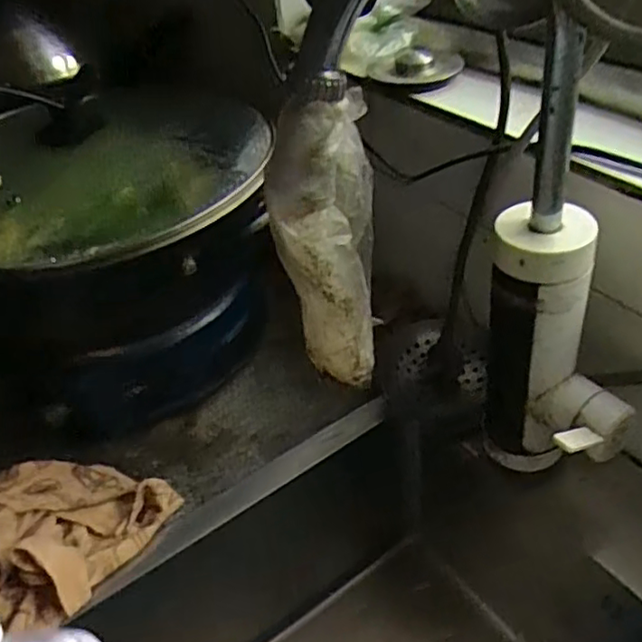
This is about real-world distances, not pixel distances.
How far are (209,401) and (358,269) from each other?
321 millimetres

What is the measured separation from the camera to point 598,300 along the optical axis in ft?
1.432

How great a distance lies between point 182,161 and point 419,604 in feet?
1.534

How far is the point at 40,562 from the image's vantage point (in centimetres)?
42.4

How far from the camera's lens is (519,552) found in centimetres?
56.2

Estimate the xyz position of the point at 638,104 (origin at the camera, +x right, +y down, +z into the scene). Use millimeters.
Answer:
(229, -156, 455)

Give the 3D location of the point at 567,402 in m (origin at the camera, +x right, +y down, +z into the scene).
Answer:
(0.165, 0.055, 0.422)

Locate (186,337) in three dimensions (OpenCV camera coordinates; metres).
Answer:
(-0.117, 0.015, 0.549)

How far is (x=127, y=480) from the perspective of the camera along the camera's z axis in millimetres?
520

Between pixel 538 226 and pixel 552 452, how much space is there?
18.6cm

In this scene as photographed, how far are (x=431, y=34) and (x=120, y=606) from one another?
22.10 inches

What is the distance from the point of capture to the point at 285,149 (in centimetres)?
26.2

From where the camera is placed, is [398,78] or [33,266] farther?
[398,78]

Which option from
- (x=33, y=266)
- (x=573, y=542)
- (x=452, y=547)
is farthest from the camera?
(x=452, y=547)

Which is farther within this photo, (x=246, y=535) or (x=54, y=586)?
(x=246, y=535)

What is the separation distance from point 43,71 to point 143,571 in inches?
24.13

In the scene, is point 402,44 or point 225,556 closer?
point 225,556

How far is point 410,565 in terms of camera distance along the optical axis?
0.618 meters

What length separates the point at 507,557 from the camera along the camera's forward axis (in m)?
0.569

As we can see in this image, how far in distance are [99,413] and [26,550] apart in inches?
5.96

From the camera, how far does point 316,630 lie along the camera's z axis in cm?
61.3

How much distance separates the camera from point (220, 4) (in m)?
0.578

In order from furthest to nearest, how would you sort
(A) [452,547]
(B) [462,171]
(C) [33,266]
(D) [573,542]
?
(A) [452,547], (D) [573,542], (B) [462,171], (C) [33,266]
